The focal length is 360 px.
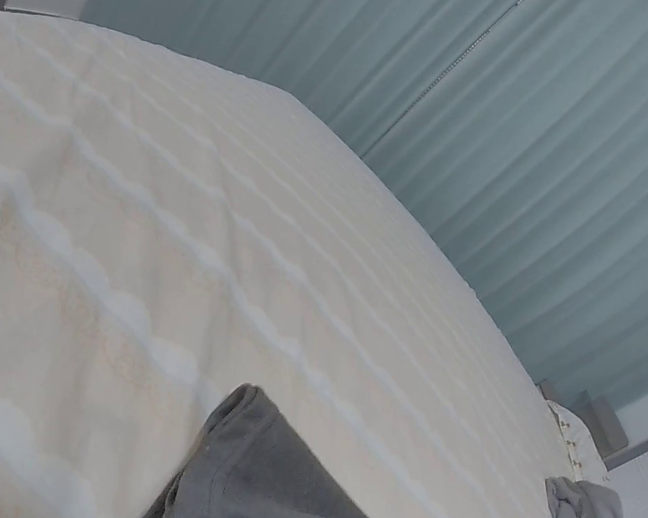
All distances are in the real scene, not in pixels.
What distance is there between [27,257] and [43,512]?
107 mm

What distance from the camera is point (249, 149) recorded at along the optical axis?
1.436 feet

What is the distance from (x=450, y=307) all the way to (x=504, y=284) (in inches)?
39.31

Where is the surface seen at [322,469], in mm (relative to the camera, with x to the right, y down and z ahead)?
(5, 105, 167)

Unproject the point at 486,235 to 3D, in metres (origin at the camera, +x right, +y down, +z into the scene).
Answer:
(0.659, -0.115, 1.525)

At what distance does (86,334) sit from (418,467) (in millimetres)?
255

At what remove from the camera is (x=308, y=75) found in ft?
4.956

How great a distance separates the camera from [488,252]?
5.057 ft

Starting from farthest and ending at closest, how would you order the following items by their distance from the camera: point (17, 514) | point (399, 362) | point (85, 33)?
point (85, 33)
point (399, 362)
point (17, 514)

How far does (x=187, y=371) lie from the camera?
15.1cm

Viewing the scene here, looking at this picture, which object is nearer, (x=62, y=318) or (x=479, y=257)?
(x=62, y=318)

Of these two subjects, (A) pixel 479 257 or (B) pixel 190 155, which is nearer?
(B) pixel 190 155

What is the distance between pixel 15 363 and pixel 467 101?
1596 millimetres

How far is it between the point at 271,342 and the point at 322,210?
0.280 m

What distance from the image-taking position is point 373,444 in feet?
0.751

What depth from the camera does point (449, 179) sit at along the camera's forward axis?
149.7 centimetres

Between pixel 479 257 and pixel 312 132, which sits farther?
pixel 479 257

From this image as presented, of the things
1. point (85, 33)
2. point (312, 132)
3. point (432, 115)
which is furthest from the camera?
point (432, 115)

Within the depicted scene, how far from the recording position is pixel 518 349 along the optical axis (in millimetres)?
1646

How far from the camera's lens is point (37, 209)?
144 mm

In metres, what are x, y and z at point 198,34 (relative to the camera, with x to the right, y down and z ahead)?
(-0.496, -1.070, 1.556)

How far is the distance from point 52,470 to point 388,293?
0.412 m

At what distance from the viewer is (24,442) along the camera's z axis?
76 millimetres
